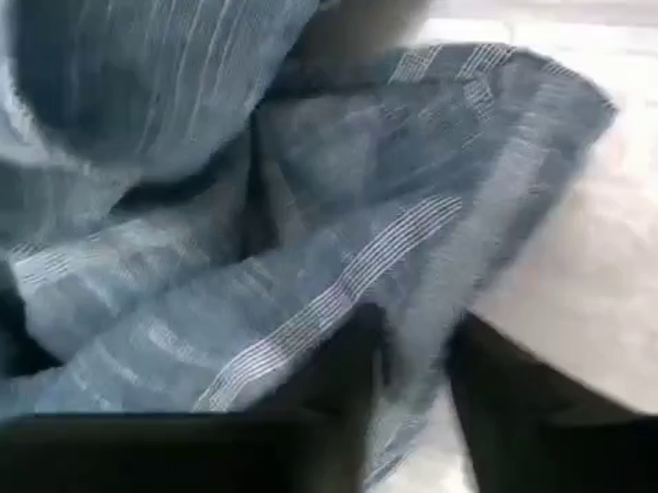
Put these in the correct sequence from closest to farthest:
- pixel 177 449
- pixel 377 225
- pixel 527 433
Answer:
1. pixel 177 449
2. pixel 527 433
3. pixel 377 225

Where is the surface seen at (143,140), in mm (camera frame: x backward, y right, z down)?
(-92, -37, -21)

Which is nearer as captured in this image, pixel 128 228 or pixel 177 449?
pixel 177 449

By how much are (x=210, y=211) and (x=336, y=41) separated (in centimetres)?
6.2

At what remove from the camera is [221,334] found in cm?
10.3

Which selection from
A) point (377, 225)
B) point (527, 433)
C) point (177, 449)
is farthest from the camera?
point (377, 225)

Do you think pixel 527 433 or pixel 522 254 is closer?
pixel 527 433

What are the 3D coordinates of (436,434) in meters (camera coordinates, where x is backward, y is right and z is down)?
(-0.131, 0.032, 0.057)

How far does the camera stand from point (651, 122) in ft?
0.329

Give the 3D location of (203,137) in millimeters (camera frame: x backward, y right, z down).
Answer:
(-97, -26, -23)

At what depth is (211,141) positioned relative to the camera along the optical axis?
9.9 cm

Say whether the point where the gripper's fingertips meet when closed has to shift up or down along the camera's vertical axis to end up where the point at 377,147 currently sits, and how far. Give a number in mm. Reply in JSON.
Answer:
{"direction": "up", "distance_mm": 44}

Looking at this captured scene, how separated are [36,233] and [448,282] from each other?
96 mm

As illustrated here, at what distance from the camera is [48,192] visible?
10.1 cm

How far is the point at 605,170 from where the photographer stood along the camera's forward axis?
0.346ft

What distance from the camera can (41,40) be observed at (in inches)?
3.00

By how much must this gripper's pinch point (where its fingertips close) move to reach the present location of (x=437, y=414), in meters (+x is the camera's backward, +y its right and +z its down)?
(-0.022, 0.013, 0.031)

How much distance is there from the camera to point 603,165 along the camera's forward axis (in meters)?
0.106

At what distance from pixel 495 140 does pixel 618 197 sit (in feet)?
0.114

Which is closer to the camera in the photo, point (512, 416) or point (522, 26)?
point (512, 416)

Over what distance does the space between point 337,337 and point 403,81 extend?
70 millimetres

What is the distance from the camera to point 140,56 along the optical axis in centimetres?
8.6

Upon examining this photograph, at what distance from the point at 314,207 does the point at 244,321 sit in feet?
0.121

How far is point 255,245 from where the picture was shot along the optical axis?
130mm

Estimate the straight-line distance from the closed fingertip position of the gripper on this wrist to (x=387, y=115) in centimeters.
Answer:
5.3

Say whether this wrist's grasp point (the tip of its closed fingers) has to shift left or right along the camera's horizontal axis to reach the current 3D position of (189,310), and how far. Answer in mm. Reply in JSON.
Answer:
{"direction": "left", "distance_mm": 52}

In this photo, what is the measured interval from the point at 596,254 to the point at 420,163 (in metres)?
0.051
